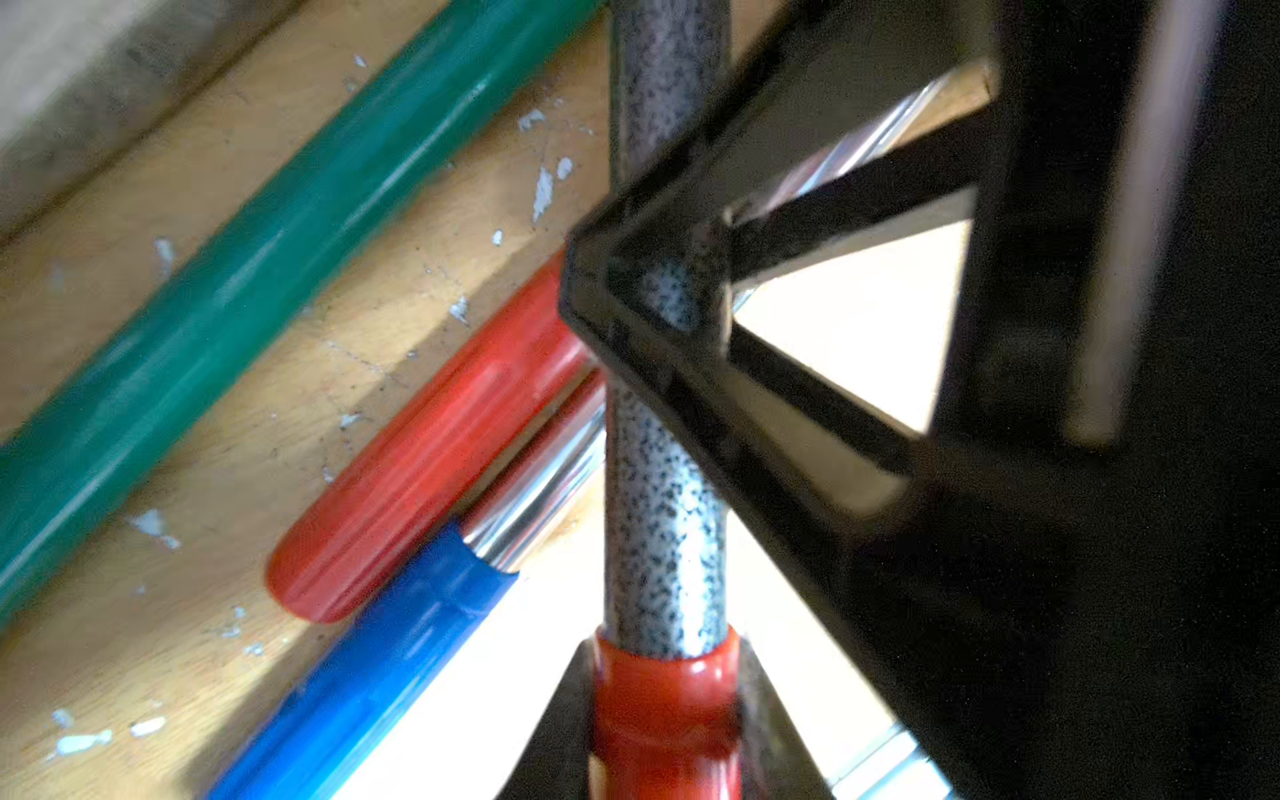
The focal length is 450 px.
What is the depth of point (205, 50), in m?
0.100
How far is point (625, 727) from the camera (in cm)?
6.6
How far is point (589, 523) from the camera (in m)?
0.151
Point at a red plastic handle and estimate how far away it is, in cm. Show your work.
Pixel: (407, 479)
Opposite edges: (403, 410), (477, 479)
Size in the image = √((477 - 403)² + (479 - 410)²) = 101 px
Physical size ≈ 2.5 cm
Distance from the camera = focal length × physical size / size in the image = 450 × 2.5 / 101 = 11.1 cm
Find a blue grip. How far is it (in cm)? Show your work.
Pixel: (380, 665)
Opposite edges: (326, 655), (398, 718)
Size in the image = √((398 - 326)² + (718 - 655)²) = 96 px
Physical size ≈ 2.5 cm
Distance from the camera = focal length × physical size / size in the image = 450 × 2.5 / 96 = 11.7 cm
